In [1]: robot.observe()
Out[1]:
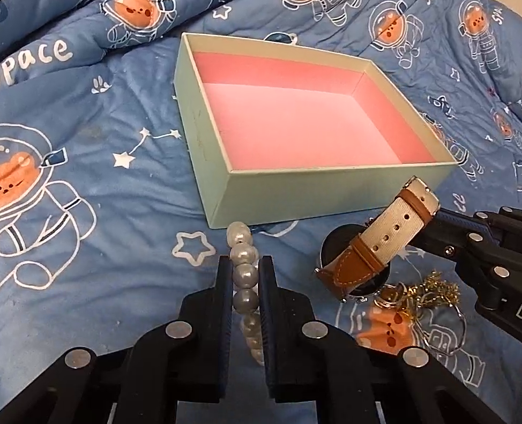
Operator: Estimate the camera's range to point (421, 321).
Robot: Around 19.2 centimeters.
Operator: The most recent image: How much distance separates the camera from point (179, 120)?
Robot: Around 23.1 centimeters.
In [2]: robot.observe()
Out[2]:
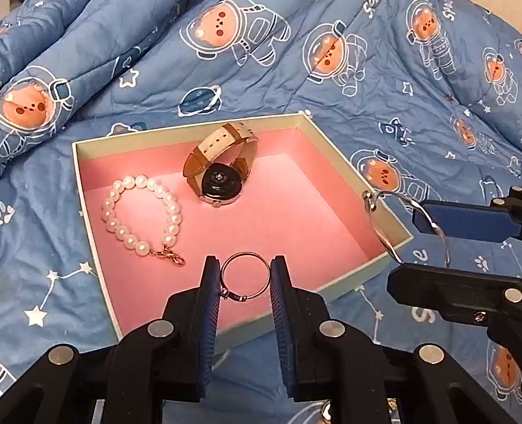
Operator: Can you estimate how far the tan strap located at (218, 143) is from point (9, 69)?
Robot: Around 19.1 centimeters.
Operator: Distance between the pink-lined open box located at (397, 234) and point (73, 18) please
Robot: Around 36.4 centimeters.
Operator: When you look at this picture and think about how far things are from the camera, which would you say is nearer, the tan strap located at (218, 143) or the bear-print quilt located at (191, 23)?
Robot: The tan strap.
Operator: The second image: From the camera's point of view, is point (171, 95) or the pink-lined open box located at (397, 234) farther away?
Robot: Point (171, 95).
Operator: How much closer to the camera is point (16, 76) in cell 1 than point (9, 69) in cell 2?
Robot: 2.6 centimeters.
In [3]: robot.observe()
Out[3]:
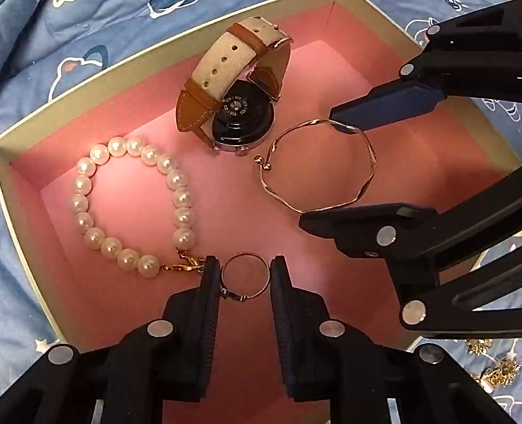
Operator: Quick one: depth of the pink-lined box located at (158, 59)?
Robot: Around 12.3 centimeters.
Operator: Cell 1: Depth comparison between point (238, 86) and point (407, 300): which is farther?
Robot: Point (238, 86).
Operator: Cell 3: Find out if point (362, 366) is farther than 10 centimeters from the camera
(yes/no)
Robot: No.
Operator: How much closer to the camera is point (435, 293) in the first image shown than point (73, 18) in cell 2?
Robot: 4.6 centimeters.
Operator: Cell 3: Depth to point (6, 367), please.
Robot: Around 10.3 centimeters.
